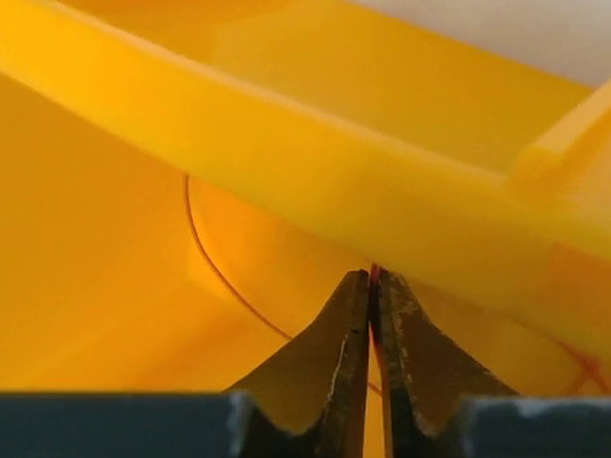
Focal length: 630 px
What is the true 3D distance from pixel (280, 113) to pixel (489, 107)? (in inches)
1.6 inches

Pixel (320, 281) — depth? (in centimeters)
17.6 centimeters

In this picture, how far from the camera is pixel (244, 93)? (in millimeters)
69 millimeters

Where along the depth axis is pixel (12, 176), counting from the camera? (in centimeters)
14.3 centimeters

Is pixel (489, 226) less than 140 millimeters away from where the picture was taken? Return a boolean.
true

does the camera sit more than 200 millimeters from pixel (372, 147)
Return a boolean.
false

